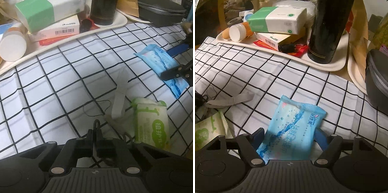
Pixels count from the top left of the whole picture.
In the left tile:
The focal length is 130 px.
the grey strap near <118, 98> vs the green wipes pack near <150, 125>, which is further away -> grey strap
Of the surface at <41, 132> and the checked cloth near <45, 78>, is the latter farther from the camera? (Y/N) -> Y.
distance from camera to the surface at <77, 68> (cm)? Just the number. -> 21.5
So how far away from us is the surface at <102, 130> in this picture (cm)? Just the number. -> 17.1
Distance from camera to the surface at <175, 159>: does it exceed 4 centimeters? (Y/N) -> Y.
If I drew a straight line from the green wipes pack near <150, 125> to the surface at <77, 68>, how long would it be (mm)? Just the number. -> 147
